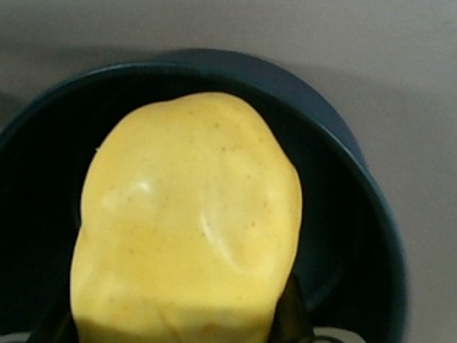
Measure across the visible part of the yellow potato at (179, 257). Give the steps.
Physical size ≈ 5.0 cm
Endpoints: (81, 225), (281, 292)
Size in the image = √((281 − 81)² + (292 − 225)²) = 211 px
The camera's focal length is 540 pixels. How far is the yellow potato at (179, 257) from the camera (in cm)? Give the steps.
Depth = focal length × physical size / size in the image = 540 × 5.0 / 211 = 12.8 cm
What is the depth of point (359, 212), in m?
0.258
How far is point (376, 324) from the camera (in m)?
0.213
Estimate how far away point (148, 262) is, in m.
0.121
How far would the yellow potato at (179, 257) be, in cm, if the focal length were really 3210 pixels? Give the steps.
Depth = focal length × physical size / size in the image = 3210 × 5.0 / 211 = 76.1 cm
